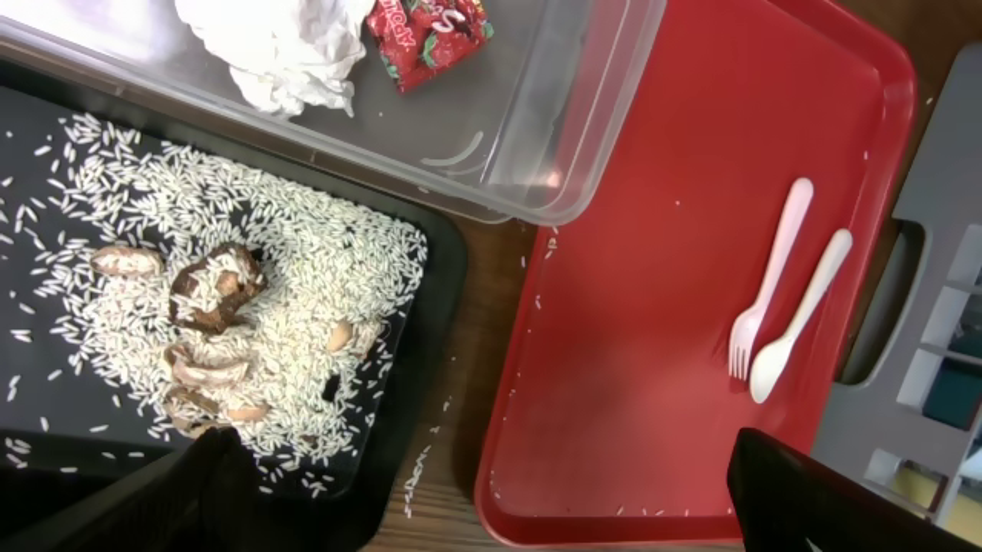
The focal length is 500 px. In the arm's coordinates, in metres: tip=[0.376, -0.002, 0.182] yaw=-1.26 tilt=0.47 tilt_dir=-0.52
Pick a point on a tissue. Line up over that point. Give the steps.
Tissue: pixel (284, 55)
Spot straight below the gripper: (367, 291)
Error right in the image ≈ -0.036 m
Error up in the image ≈ 0.110 m
Image right, in the arm's axes = (cos(yaw), sin(yaw)) = (cos(-1.26), sin(-1.26)) = (0.306, -0.952)
Image up, in the arm's axes = (-sin(yaw), cos(yaw)) = (0.952, 0.306)
Move = error right × image right + error up × image up = -0.036 × (0.306, -0.952) + 0.110 × (0.952, 0.306) = (0.094, 0.068) m
Goal = tip + move = (0.376, -0.002) + (0.094, 0.068) = (0.470, 0.066) m
Distance to move = √(0.094² + 0.068²) = 0.116 m
Lined up already (within 0.02 m)? 0.116 ≥ 0.02, so no
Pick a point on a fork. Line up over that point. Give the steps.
Fork: pixel (767, 292)
Spot straight below the gripper: (367, 291)
Error right in the image ≈ 0.292 m
Error up in the image ≈ -0.015 m
Image right, in the arm's axes = (cos(yaw), sin(yaw)) = (cos(-1.26), sin(-1.26)) = (0.306, -0.952)
Image up, in the arm's axes = (-sin(yaw), cos(yaw)) = (0.952, 0.306)
Move = error right × image right + error up × image up = 0.292 × (0.306, -0.952) + (-0.015) × (0.952, 0.306) = (0.075, -0.283) m
Goal = tip + move = (0.376, -0.002) + (0.075, -0.283) = (0.451, -0.285) m
Distance to move = √(0.075² + (-0.283)²) = 0.293 m
Lined up already (within 0.02 m)? 0.293 ≥ 0.02, so no
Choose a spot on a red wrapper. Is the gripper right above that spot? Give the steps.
Red wrapper: pixel (427, 23)
Spot straight below the gripper: (367, 291)
Error right in the image ≈ 0.028 m
Error up in the image ≈ 0.133 m
Image right, in the arm's axes = (cos(yaw), sin(yaw)) = (cos(-1.26), sin(-1.26)) = (0.306, -0.952)
Image up, in the arm's axes = (-sin(yaw), cos(yaw)) = (0.952, 0.306)
Move = error right × image right + error up × image up = 0.028 × (0.306, -0.952) + 0.133 × (0.952, 0.306) = (0.135, 0.014) m
Goal = tip + move = (0.376, -0.002) + (0.135, 0.014) = (0.511, 0.012) m
Distance to move = √(0.135² + 0.014²) = 0.136 m
Lined up (within 0.02 m)? 0.136 ≥ 0.02, so no
